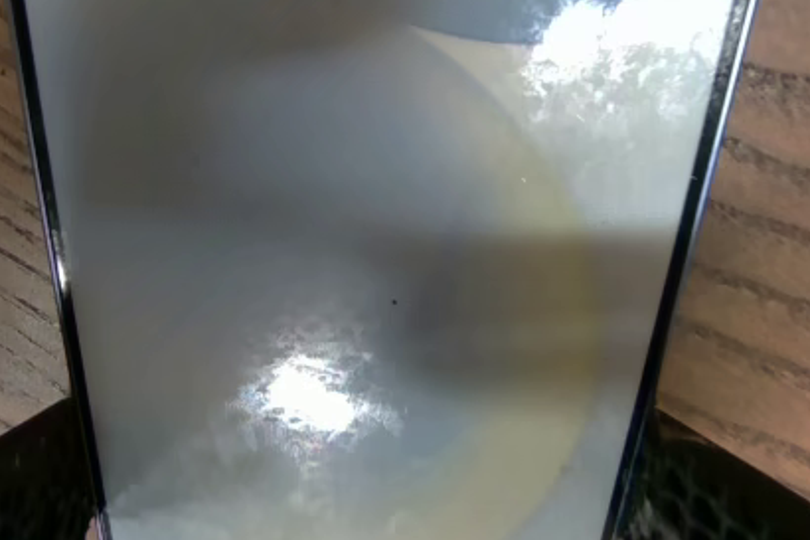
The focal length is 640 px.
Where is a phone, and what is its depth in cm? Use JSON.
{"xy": [378, 56], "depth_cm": 6.8}
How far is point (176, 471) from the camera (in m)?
0.089
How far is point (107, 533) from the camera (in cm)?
9.6
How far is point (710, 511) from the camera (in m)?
0.073
